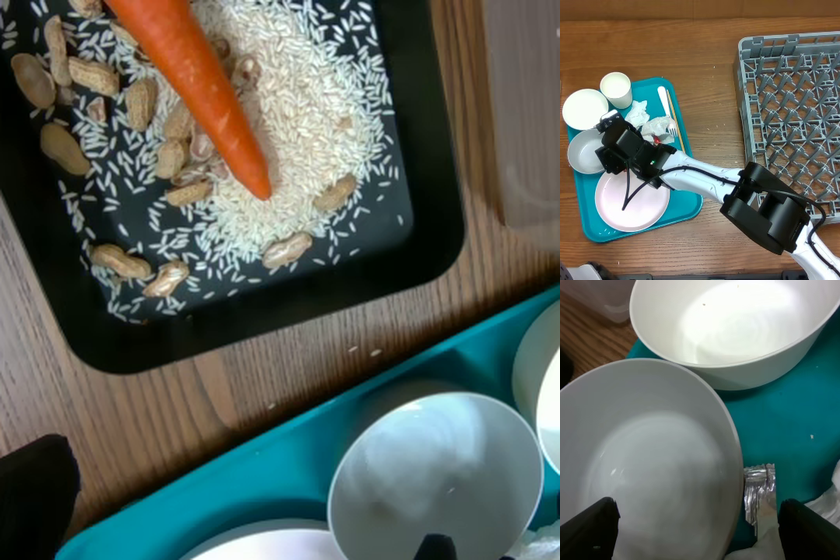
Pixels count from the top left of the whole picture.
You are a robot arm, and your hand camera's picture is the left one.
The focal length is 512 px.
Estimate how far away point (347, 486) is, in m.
0.297
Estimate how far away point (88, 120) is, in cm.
22.9
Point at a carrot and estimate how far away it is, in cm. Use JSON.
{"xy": [201, 86], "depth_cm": 20.7}
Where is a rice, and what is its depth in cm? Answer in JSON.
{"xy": [286, 142], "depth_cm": 24.0}
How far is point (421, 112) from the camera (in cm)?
23.8
